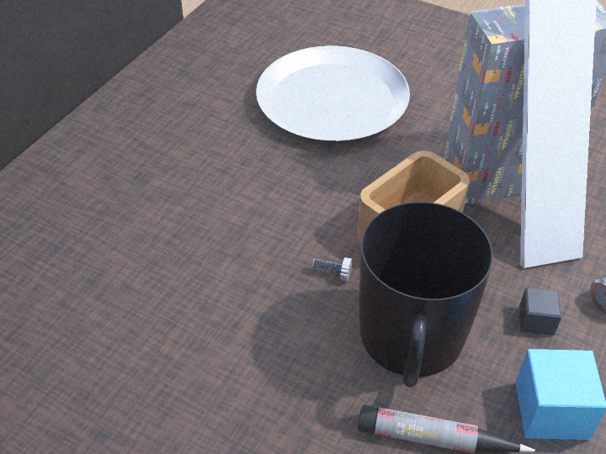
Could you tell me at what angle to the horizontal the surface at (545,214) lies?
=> 66°
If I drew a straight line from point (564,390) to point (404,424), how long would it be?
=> 10.9 centimeters
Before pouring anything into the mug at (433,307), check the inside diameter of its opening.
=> 8.8 centimeters
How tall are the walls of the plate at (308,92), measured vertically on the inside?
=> 1.2 centimeters
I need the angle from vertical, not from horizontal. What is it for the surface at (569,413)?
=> 0°
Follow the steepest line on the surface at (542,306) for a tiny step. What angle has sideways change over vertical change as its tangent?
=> 90°
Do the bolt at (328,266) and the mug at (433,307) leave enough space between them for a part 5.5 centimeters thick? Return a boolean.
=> false
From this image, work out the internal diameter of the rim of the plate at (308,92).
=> 15.2 centimeters
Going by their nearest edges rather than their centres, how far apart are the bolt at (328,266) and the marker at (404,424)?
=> 11.7 centimeters
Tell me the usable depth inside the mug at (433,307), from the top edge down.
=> 9.5 centimeters
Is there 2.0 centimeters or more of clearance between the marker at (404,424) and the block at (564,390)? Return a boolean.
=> false
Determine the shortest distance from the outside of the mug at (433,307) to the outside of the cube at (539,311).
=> 4.2 centimeters
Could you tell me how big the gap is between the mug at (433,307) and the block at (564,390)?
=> 4.2 centimeters
